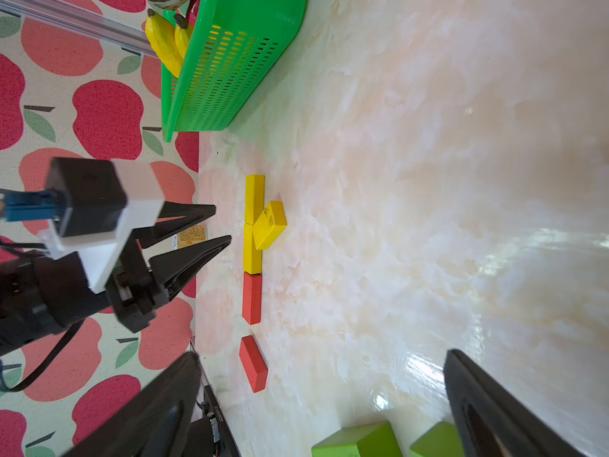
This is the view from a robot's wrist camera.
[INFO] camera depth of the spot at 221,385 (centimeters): 50.8
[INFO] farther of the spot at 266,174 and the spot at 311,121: spot at 266,174
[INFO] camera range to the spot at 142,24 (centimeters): 63.6
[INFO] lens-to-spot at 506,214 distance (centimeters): 11.3
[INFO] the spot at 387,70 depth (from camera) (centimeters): 16.9
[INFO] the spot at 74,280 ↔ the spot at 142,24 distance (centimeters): 71.2
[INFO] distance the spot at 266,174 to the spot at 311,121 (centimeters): 10.8
